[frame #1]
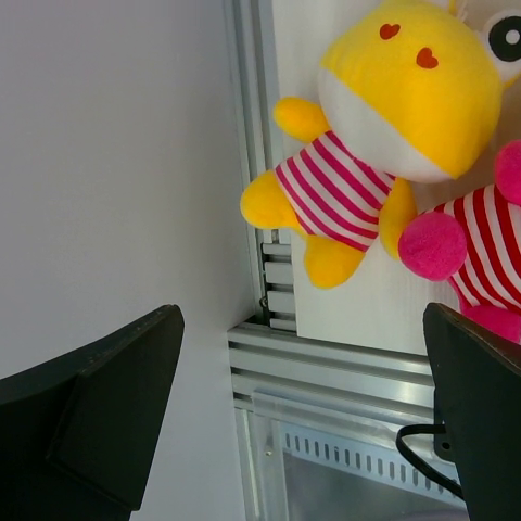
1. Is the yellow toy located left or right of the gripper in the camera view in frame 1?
right
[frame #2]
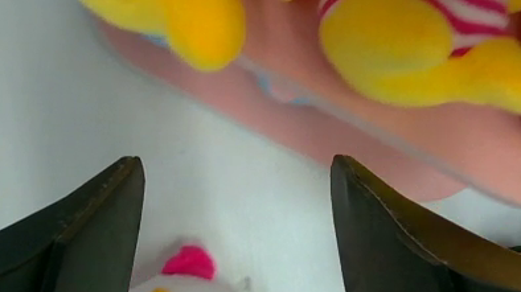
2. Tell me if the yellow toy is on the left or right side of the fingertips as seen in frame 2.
right
